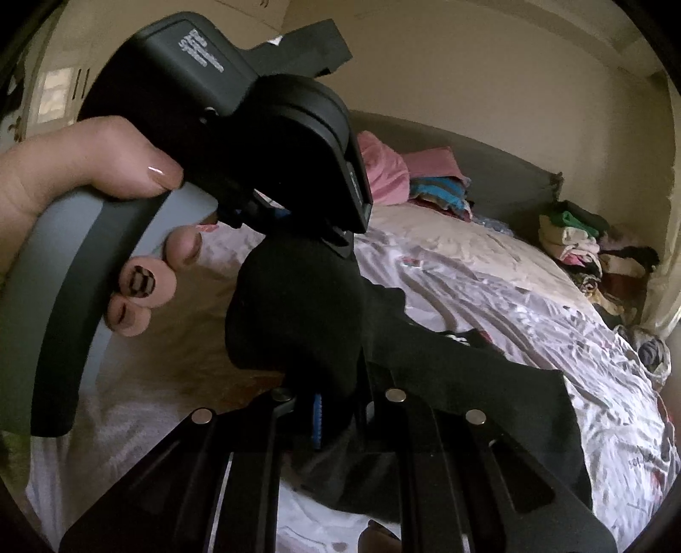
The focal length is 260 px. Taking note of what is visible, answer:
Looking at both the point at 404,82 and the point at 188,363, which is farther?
the point at 404,82

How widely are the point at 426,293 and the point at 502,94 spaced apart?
7.346 feet

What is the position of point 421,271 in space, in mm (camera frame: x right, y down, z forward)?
(174, -16, 532)

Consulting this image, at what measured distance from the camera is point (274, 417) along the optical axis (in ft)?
0.226

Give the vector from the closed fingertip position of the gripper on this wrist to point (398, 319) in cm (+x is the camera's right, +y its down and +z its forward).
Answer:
(7.2, 1.2, 18.0)

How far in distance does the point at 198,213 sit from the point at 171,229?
0.043 ft

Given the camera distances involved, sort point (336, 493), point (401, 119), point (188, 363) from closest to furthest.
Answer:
point (336, 493) → point (188, 363) → point (401, 119)

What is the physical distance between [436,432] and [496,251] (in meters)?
1.137

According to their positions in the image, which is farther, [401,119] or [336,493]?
[401,119]

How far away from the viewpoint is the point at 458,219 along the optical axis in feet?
4.760

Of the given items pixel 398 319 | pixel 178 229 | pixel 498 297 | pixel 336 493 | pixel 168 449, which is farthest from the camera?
pixel 498 297

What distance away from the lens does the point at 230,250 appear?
1.422ft

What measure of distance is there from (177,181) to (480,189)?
6.585 ft

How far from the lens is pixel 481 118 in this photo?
1.600 m

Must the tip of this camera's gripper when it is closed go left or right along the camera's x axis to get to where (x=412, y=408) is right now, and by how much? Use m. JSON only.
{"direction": "right", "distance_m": 0.022}

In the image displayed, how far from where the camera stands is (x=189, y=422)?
0.205 ft

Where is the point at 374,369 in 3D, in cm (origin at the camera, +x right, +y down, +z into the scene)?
(1.4, 3.6, 9.8)

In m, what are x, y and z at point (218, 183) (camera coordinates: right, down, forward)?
(-0.044, -0.035, 0.084)

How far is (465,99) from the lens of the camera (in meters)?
1.591

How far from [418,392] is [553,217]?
6.134 feet

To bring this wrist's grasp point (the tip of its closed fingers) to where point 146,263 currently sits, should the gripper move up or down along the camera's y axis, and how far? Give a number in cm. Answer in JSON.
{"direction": "up", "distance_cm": 4.1}

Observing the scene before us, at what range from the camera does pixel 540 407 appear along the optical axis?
19.7cm

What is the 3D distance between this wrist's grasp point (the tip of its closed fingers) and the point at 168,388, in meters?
0.162

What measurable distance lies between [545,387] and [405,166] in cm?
147.8

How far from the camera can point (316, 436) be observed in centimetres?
6.7

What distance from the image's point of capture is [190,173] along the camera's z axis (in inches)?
2.95

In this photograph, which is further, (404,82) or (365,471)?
(404,82)
